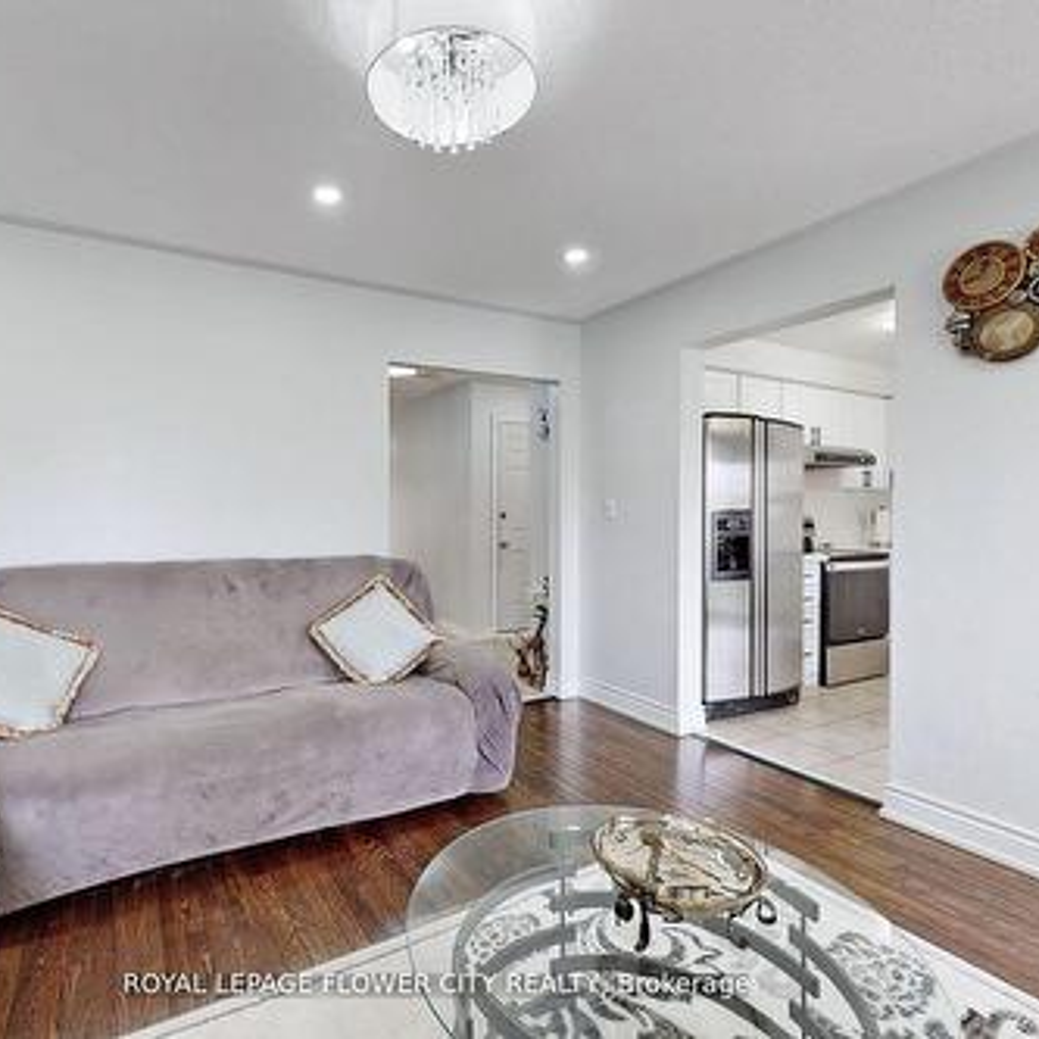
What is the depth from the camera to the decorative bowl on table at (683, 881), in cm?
138.3
